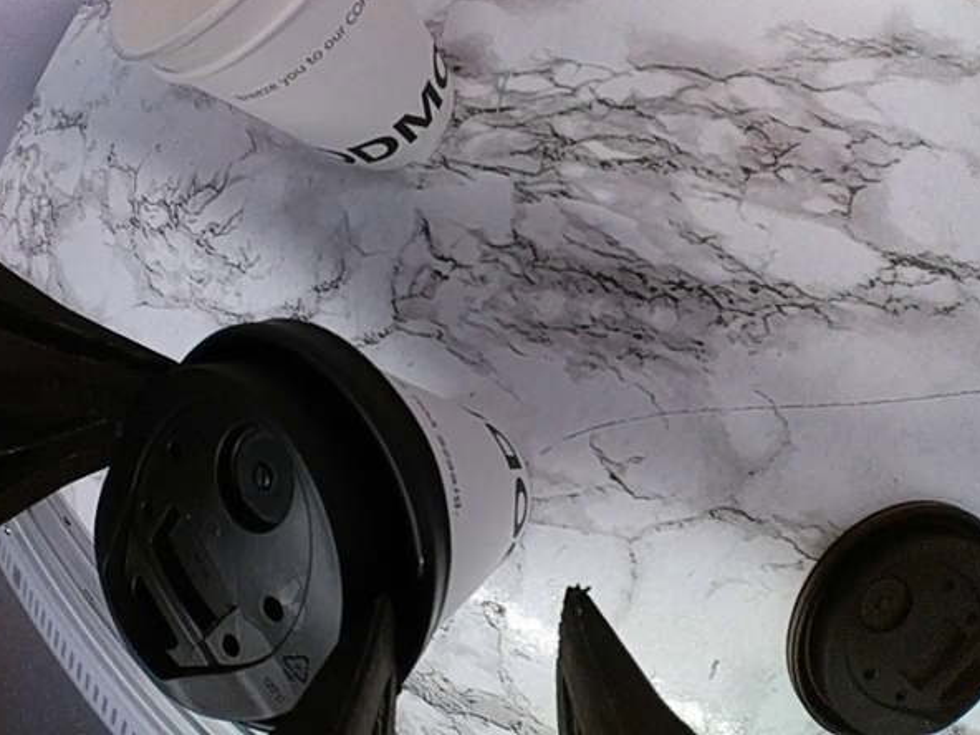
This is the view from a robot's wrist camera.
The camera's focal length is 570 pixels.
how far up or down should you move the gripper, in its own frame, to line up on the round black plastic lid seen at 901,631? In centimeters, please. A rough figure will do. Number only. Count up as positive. -5
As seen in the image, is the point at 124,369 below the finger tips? no
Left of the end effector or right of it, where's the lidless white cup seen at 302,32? left
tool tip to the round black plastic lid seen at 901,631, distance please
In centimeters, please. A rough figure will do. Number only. 15
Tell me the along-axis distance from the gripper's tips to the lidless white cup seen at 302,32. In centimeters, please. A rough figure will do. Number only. 10
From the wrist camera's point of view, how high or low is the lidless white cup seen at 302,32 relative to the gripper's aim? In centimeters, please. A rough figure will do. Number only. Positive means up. 10
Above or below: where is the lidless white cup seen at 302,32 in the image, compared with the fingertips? above
